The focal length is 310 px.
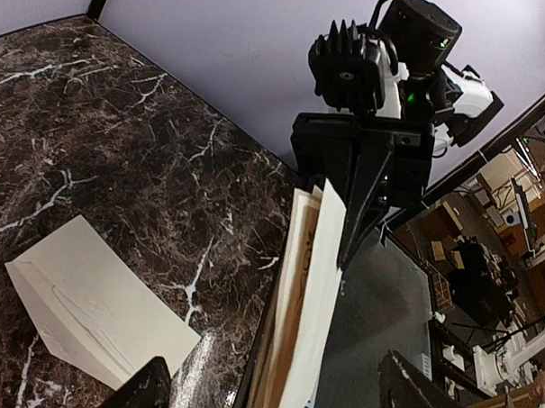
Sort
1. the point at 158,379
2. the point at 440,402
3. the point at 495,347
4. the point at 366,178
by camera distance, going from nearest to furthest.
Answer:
the point at 440,402, the point at 158,379, the point at 366,178, the point at 495,347

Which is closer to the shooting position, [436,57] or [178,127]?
[436,57]

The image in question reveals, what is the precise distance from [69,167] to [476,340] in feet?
12.885

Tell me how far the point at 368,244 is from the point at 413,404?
2.352ft

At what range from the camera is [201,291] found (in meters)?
0.397

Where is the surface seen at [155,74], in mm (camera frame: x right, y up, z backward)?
(-261, 291, -617)

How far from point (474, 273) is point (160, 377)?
3676mm

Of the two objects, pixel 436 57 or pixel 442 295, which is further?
pixel 442 295

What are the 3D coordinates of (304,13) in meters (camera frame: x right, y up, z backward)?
(0.070, 0.406, -0.575)

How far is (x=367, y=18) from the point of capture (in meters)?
0.548

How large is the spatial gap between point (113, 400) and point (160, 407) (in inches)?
0.99

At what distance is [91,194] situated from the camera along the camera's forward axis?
1.209ft

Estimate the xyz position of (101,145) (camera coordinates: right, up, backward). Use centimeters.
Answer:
(-26.4, 9.1, -42.2)

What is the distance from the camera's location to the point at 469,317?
303.1cm

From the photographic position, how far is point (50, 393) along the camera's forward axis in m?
0.208

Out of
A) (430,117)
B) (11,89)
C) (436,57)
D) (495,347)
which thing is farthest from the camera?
(495,347)

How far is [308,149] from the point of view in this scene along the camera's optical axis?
21.7 centimetres

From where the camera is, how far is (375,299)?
634 millimetres

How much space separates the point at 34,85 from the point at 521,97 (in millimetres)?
1000

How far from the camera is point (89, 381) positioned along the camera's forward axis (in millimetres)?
242

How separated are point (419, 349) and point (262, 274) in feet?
1.536

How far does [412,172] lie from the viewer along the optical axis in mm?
207

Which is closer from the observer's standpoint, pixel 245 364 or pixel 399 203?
pixel 399 203
